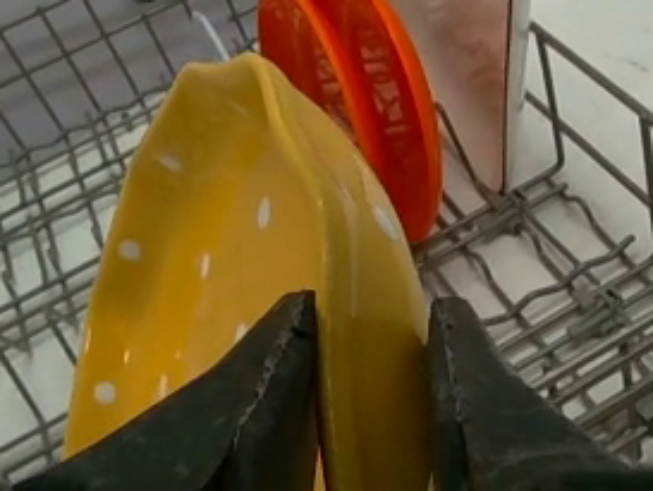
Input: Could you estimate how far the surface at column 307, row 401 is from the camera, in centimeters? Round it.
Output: 13 cm from the camera.
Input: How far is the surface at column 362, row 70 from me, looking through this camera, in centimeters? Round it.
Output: 42 cm, roughly.
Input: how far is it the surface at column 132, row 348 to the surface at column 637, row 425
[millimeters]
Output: My estimate is 208 mm.
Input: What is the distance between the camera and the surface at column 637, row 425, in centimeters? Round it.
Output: About 36 cm from the camera.
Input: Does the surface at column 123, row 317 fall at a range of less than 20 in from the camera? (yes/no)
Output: yes
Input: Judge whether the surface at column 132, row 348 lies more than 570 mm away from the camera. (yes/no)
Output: no
